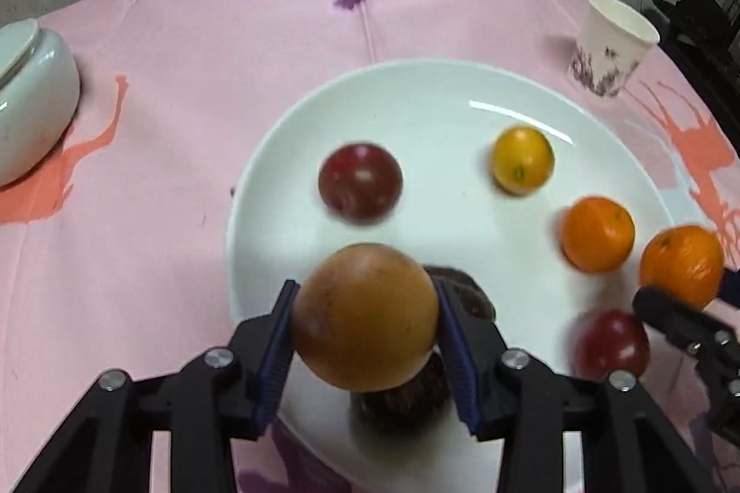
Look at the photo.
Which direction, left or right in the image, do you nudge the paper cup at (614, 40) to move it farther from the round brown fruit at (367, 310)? Right.
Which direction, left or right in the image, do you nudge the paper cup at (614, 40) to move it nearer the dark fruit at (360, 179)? Left.
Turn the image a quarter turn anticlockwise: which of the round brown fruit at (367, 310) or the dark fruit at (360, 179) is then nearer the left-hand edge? The dark fruit.
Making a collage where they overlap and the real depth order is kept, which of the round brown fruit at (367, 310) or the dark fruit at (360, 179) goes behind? The dark fruit.
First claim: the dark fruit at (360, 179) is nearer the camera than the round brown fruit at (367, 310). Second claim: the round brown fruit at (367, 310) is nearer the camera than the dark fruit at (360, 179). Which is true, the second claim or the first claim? The second claim.
